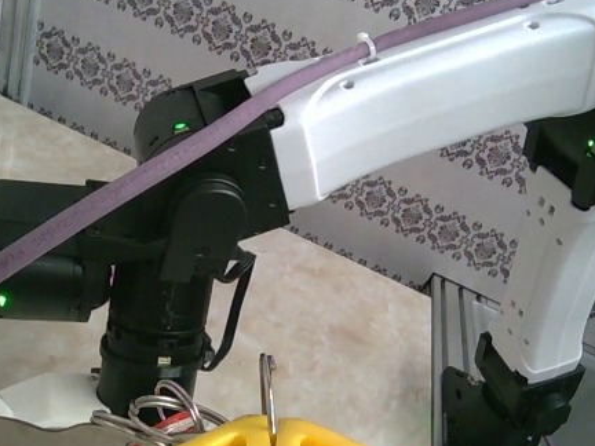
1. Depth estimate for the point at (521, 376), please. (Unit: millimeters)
465 millimeters.
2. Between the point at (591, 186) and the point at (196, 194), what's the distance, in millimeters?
Around 237 millimeters, point to point.
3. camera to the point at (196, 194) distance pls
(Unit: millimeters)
The point at (196, 194) sits about 229 millimeters away.
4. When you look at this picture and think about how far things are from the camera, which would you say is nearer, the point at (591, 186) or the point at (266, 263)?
Going with the point at (591, 186).
